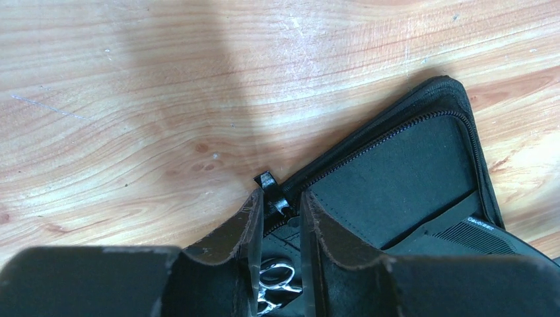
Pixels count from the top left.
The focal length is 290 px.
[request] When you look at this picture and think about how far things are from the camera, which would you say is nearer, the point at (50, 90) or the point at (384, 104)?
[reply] point at (50, 90)
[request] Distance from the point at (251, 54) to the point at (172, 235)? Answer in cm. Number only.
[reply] 10.3
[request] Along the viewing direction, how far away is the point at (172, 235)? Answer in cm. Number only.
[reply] 15.1
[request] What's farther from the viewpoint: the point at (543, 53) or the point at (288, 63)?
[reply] point at (543, 53)
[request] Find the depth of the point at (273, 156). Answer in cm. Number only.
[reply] 13.8
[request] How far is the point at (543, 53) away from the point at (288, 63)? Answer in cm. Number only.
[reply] 13.6
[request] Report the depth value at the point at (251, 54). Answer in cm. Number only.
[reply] 10.7
